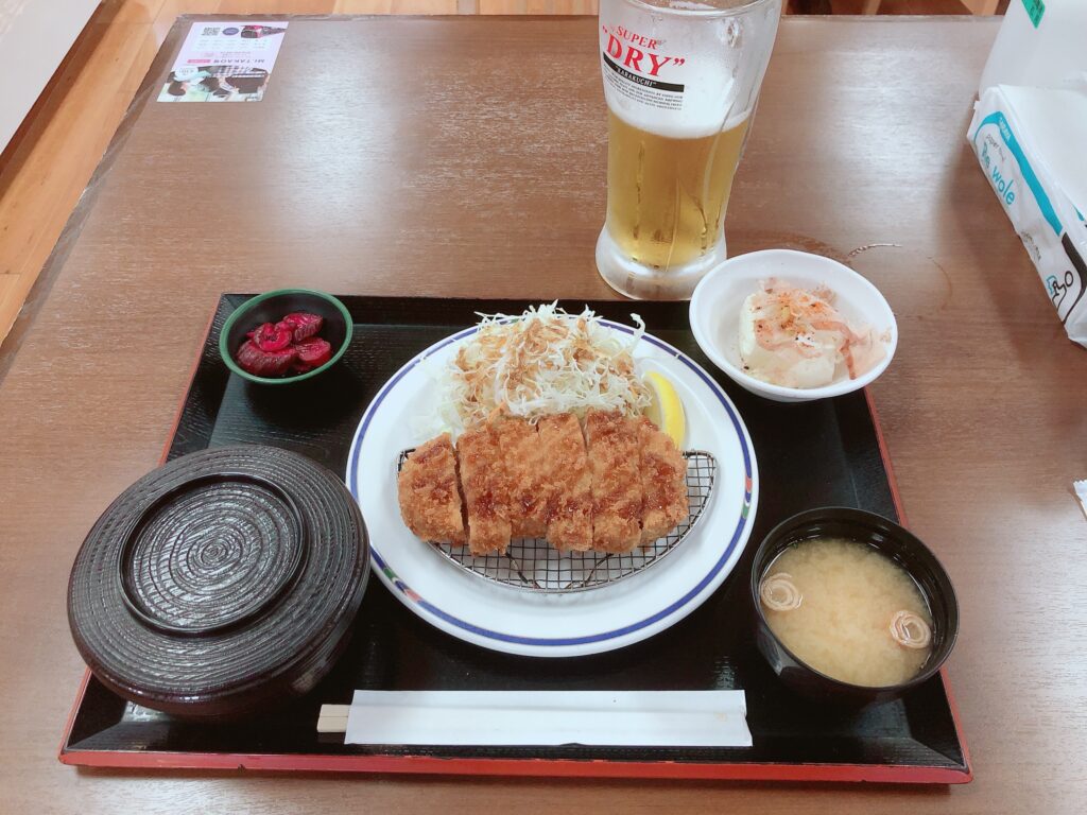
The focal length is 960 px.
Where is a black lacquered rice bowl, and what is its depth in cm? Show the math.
Position in the image: (221, 582)
Edges: (82, 653), (358, 512)
Apparent size = √((358 − 82)² + (653 − 512)²) = 310 px
Physical size ≈ 14.4 cm
Depth = focal length × physical size / apparent size = 960 × 14.4 / 310 = 44.6 cm
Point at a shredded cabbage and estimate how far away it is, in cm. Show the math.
Position in the image: (541, 367)
Edges: (440, 380), (633, 359)
Apparent size = √((633 − 440)² + (380 − 359)²) = 194 px
Physical size ≈ 12.1 cm
Depth = focal length × physical size / apparent size = 960 × 12.1 / 194 = 59.9 cm
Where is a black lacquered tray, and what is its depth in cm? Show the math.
Position in the image: (438, 660)
Edges: (92, 679), (947, 686)
Apparent size = √((947 − 92)² + (686 − 679)²) = 855 px
Physical size ≈ 44.3 cm
Depth = focal length × physical size / apparent size = 960 × 44.3 / 855 = 49.7 cm
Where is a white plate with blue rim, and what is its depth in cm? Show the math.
Position in the image: (533, 607)
Edges: (366, 526), (752, 523)
Apparent size = √((752 − 366)² + (526 − 523)²) = 386 px
Physical size ≈ 20.6 cm
Depth = focal length × physical size / apparent size = 960 × 20.6 / 386 = 51.2 cm
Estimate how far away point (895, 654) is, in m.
0.47
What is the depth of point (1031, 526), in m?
0.55
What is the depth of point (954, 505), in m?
0.56
